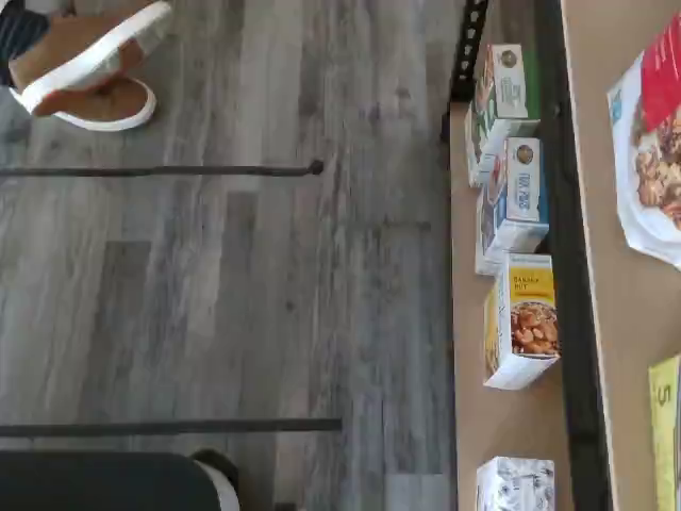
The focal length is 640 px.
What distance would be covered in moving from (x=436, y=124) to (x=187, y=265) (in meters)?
0.525

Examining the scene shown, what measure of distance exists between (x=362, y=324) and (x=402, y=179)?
0.282 meters

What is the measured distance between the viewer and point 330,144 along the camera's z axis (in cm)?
118.9

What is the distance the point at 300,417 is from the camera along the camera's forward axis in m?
1.015

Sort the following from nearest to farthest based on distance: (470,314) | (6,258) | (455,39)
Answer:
(470,314)
(6,258)
(455,39)

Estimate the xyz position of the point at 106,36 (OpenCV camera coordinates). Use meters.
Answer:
(-0.406, -0.385, 1.082)

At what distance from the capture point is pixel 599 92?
1.806 feet

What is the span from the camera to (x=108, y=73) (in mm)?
1134

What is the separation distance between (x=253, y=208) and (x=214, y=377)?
0.305 m

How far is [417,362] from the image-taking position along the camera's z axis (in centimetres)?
103.4

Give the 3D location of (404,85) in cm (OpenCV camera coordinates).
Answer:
(10.6, -34.9, 123.6)

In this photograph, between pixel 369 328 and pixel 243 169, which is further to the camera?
pixel 243 169

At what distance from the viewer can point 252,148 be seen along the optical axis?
118.8 cm

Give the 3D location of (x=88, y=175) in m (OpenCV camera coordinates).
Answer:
(-0.480, -0.169, 1.187)

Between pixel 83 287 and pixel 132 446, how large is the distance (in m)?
0.286

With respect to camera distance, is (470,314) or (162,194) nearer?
(470,314)

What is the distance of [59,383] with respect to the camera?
1062mm

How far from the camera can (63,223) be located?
115.0 centimetres

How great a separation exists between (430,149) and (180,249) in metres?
0.486

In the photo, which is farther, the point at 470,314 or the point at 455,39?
the point at 455,39

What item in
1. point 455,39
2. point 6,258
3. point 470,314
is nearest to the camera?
point 470,314

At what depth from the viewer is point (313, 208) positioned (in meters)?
1.138

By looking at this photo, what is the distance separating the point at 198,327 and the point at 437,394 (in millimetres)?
409
